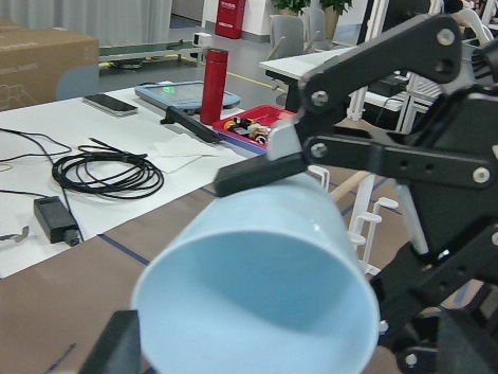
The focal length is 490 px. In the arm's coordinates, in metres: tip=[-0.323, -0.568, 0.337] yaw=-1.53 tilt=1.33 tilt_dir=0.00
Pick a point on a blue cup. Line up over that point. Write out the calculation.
Blue cup: pixel (257, 302)
Spot straight below the gripper: (294, 319)
Gap right in the picture ≈ -0.007 m
Gap up in the picture ≈ 0.050 m
Picture right, in the arm's axes = (cos(yaw), sin(yaw)) = (cos(-1.53), sin(-1.53)) = (0.041, -0.999)
Picture up, in the arm's axes = (-sin(yaw), cos(yaw)) = (0.999, 0.041)
Move = gap right × picture right + gap up × picture up = -0.007 × (0.041, -0.999) + 0.050 × (0.999, 0.041) = (0.050, 0.009) m
New position = tip + move = (-0.323, -0.568) + (0.050, 0.009) = (-0.273, -0.559) m
Distance to move = √(0.050² + 0.009²) = 0.051 m
Lined up already (within 0.02 m)? 0.051 ≥ 0.02, so no
